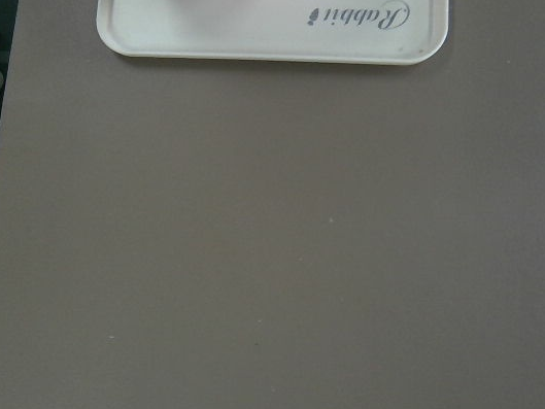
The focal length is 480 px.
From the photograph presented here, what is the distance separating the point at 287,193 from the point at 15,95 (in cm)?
26.7

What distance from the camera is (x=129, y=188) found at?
0.42 metres

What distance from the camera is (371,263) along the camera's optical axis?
39.8 cm

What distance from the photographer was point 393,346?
0.39 metres

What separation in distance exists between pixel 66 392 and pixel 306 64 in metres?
0.35

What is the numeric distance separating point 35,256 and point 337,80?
0.31 m

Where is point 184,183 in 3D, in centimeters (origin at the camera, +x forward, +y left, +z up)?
(41.4, 7.6, 1.8)

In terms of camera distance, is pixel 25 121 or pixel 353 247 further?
pixel 25 121

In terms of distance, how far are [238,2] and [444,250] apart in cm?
27.8

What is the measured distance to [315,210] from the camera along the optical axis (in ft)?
1.33

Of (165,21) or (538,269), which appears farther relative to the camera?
(165,21)

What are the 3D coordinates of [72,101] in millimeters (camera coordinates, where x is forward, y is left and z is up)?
(429, 182, 94)

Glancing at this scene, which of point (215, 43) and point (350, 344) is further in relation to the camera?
point (215, 43)

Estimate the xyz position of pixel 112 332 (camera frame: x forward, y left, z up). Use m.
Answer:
(0.405, 0.136, -0.109)

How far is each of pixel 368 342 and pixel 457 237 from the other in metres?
0.11

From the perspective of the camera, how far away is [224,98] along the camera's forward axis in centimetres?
42.0

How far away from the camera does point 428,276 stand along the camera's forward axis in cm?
39.4

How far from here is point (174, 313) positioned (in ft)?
1.32

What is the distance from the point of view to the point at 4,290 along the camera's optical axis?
1.362 feet

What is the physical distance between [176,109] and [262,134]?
80 mm

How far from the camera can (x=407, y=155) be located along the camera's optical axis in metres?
0.41
